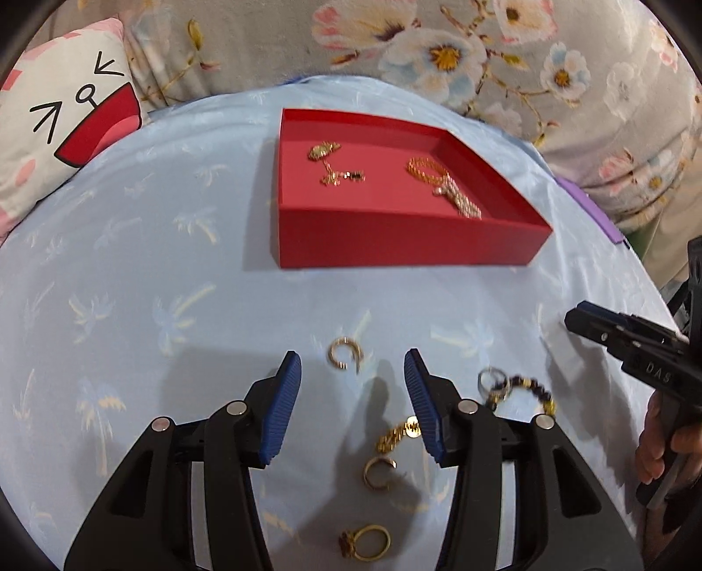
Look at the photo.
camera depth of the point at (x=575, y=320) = 0.149 m.
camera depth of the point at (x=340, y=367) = 0.139 m.
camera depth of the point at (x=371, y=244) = 0.173 m.
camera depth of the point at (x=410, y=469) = 0.108 m.
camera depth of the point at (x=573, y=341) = 0.180 m.
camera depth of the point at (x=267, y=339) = 0.142 m.
